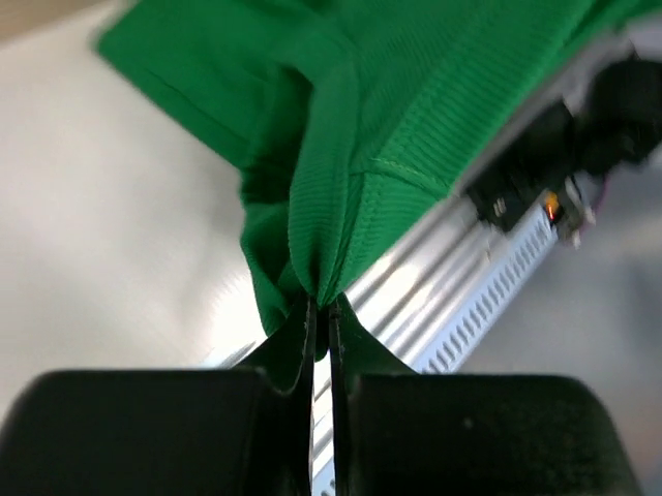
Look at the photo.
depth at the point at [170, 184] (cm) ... 30.2
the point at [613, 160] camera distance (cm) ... 34.1
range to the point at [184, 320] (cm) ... 29.3
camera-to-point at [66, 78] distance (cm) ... 28.5
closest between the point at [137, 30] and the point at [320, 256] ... point at [320, 256]
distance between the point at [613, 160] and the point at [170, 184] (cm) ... 36.6
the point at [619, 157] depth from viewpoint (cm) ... 33.6
